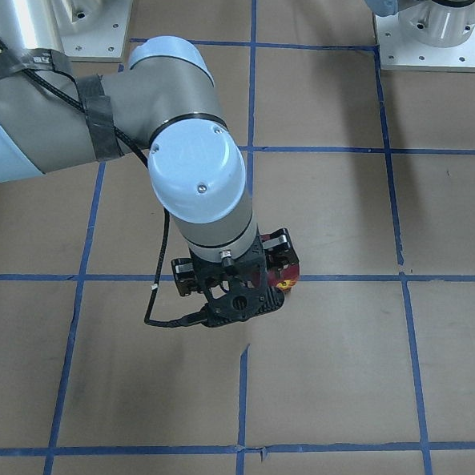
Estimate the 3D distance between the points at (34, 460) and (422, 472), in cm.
50.2
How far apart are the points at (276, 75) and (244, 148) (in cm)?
17.4
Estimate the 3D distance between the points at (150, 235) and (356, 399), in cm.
39.5
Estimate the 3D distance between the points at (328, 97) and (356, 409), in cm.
54.9
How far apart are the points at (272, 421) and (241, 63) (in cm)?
64.1
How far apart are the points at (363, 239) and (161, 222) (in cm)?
32.6
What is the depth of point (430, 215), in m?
0.923
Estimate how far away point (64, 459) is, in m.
0.717
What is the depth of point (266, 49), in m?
1.090
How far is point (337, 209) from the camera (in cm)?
92.0
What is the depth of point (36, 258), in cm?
85.4
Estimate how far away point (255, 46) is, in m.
1.090
